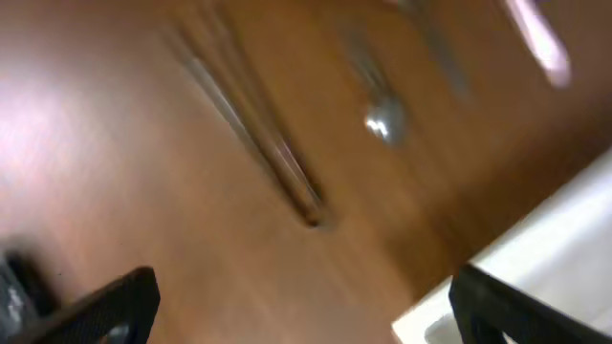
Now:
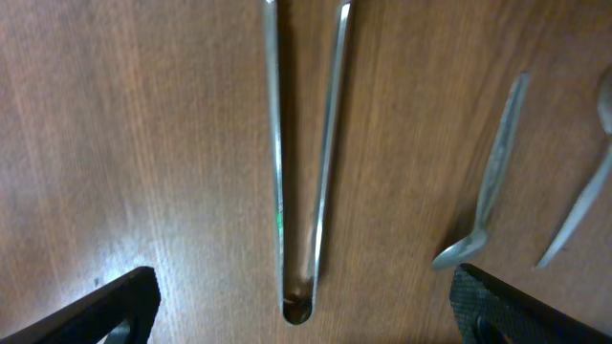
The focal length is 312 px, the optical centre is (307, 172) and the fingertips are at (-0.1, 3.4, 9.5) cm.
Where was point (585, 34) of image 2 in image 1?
out of view
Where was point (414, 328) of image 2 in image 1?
[419, 194]
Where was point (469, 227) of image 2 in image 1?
[376, 102]
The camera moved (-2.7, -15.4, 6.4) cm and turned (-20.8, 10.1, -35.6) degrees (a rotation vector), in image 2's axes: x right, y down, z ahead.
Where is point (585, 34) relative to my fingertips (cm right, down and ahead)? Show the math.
In image 1: out of view, so can't triangulate
Estimated depth ≈ 16.2 cm
Right of the camera ≈ 14.7 cm
Down from the camera ≈ -7.3 cm
From the fingertips = (right, down, depth) − fingertips = (14.7, -7.3, 16.2) − (-0.1, 3.4, 9.5) = (14.8, -10.7, 6.7) cm
Between the fingers? no
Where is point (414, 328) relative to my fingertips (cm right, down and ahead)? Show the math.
In image 1: (419, 194)
Lens distortion: small
Without the rotation = (419, 194) rotated by (20.8, -10.1, 35.6) degrees = (365, 131)
Shift in y = 131 − 328 = -197 px
Pixels from centre = 131 − 172 = -41 px
Depth = (focal length × move down − pixels from centre × move ahead) / shift = (312 × (-15.4) − (-41) × 6.4) / (-197) = (-4804.8 − (-262.4)) / (-197) = -4542.4 / (-197) = 23.1 cm
Right of the camera ≈ 8.0 cm
Down from the camera ≈ 11.7 cm
From the fingertips = (right, down, depth) − fingertips = (8.0, 11.7, 23.1) − (-0.1, 3.4, 9.5) = (8.1, 8.3, 13.6) cm
Between the fingers? no
